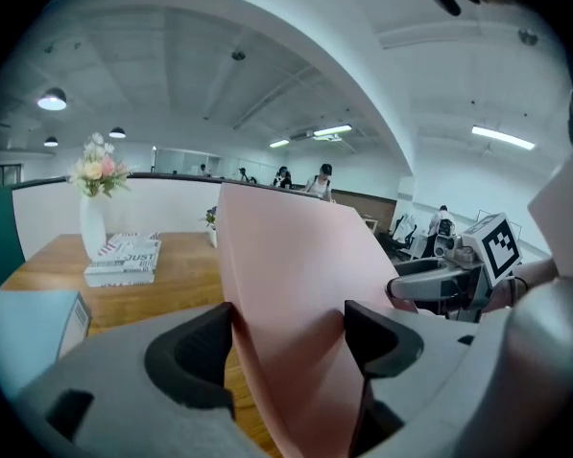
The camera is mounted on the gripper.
1. What's the camera's distance to the pink cover located at (298, 304), in feet? Format: JSON
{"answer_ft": 0.3}
2. What's the depth to the surface at (163, 249), in feet? Format: JSON
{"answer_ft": 1.3}
3. Is the surface at (395, 240) nearer the camera than the surface at (172, 166) is? Format: JSON
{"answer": true}
4. Which has the lower depth value, the surface at (366, 149) or the surface at (331, 99)? Format: JSON
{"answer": "surface at (331, 99)"}
5. Estimate how far from the lens the surface at (290, 209) is. Give it in feet. Format: JSON
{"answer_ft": 0.5}
6. Camera distance of the surface at (236, 124), in feet? Format: JSON
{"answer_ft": 14.7}
7. Distance from the surface at (163, 249) to the pink cover located at (298, 304), in feet? Format: JSON
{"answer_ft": 1.6}
